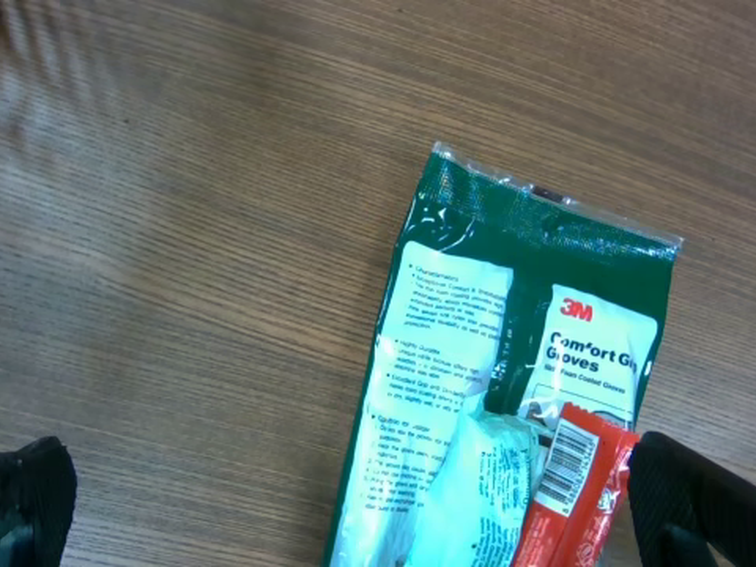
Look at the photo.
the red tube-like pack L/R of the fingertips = right
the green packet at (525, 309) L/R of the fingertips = right
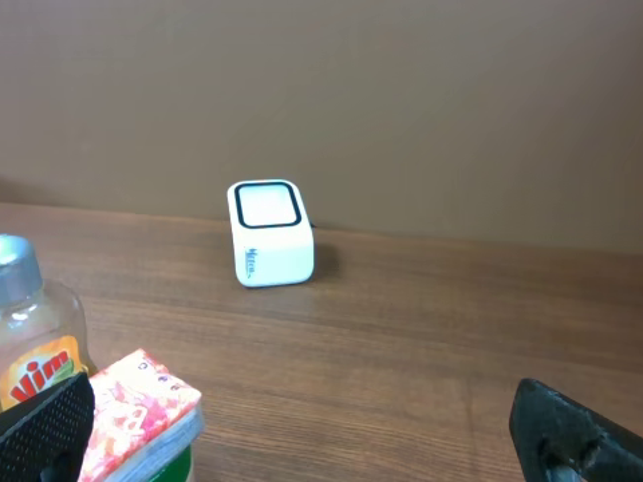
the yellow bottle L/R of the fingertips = left
